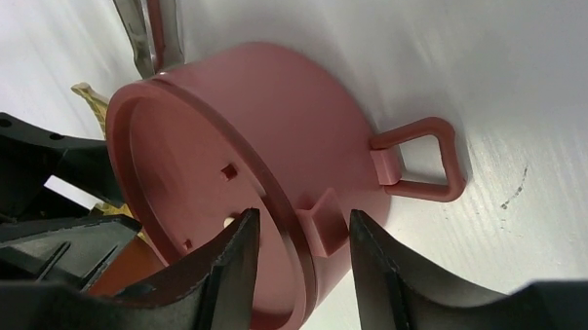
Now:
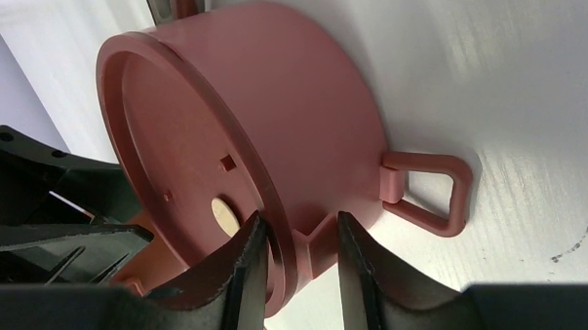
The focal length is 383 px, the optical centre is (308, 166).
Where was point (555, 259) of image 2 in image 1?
[505, 206]
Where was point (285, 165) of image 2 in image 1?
[263, 136]
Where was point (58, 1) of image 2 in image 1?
[37, 37]
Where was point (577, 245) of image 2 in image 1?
[520, 189]
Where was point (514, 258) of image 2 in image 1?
[472, 212]
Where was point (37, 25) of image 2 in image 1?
[14, 64]
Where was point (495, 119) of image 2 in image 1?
[439, 87]
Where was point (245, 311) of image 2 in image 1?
on the gripper
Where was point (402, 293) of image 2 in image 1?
on the gripper
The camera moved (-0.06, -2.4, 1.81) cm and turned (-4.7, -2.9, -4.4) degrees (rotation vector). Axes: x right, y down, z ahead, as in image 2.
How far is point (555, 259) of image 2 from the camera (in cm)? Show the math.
Match in image 1: (505, 206)
Lens distortion: small
With the camera's turn undone = (505, 206) rotated by (4.7, 2.9, 4.4) degrees = (526, 191)
Disparity in y = 191 - 259 = -68 px
Pixels from centre = 191 - 166 = 25 px
Depth = (focal length * move down - pixels from centre * move ahead) / disparity = (383 * (-2.4) - 25 * 1.81) / (-68) = (-919.2 - 45.25) / (-68) = -964.45 / (-68) = 14.2 cm
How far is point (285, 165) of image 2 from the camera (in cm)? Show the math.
Match in image 1: (263, 136)
Lens distortion: small
With the camera's turn undone = (263, 136) rotated by (4.7, 2.9, 4.4) degrees = (286, 102)
Disparity in y = 102 - 165 = -63 px
Pixels from centre = 102 - 166 = -64 px
Depth = (focal length * move down - pixels from centre * move ahead) / disparity = (383 * (-2.4) - (-64) * 1.81) / (-63) = (-919.2 - (-115.84)) / (-63) = -803.36 / (-63) = 12.8 cm
